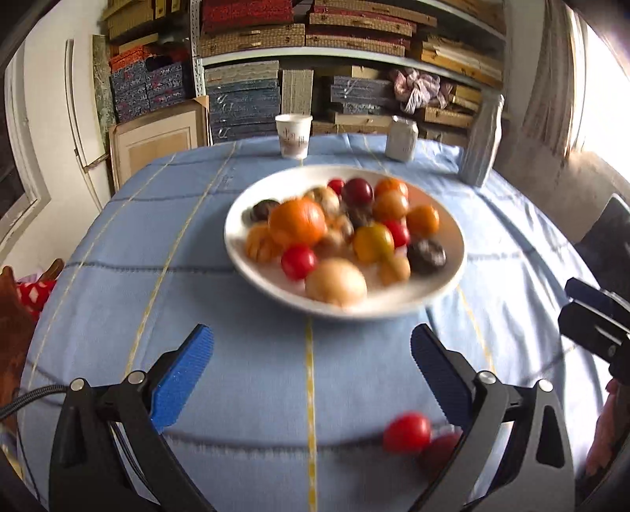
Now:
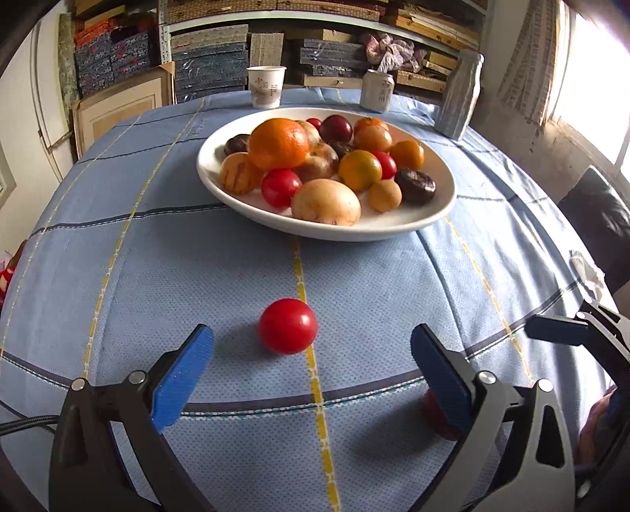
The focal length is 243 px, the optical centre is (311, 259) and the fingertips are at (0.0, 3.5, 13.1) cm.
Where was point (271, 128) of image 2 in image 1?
[289, 211]
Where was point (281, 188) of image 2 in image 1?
[298, 265]
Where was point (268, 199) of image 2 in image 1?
[286, 273]
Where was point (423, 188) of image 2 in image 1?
[432, 261]
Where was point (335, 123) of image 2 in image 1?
[356, 187]
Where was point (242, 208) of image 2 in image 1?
[259, 287]
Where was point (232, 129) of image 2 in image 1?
[259, 190]
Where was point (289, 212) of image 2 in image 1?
[303, 289]
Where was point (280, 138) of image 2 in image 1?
[297, 220]
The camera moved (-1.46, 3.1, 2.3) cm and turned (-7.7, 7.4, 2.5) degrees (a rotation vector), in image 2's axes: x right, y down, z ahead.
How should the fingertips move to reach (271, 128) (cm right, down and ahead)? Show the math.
Same point in image 1: (289, 211)
Lens distortion: too large to triangulate
Depth by eye ≈ 15.0 cm
Right of the camera ≈ -2.8 cm
Down from the camera ≈ -9.1 cm
Offset = (right, down, depth) - fingertips = (-2.8, -9.1, 15.0) - (0.0, 3.5, 13.1) = (-2.8, -12.6, 1.9) cm
If I closed now, would that point be between the fingertips? no
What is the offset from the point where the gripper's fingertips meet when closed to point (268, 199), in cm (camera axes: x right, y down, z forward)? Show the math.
Same point in image 1: (286, 273)
Lens distortion: small
With the camera's turn undone = (286, 273) rotated by (7.7, -7.4, -2.5) degrees = (254, 242)
Parallax in y = 242 - 199 = 43 px
Pixels from centre = 242 - 259 = -17 px
Depth = (focal length * move down - pixels from centre * move ahead) / parallax = (243 * 3.1 - (-17) * 2.3) / 43 = (753.3 - (-39.1)) / 43 = 792.4 / 43 = 18.4 cm
Right of the camera ≈ -3.4 cm
Down from the camera ≈ -4.7 cm
Offset = (right, down, depth) - fingertips = (-3.4, -4.7, 18.4) - (0.0, 3.5, 13.1) = (-3.4, -8.2, 5.3) cm
If I closed now, would that point be between the fingertips? no
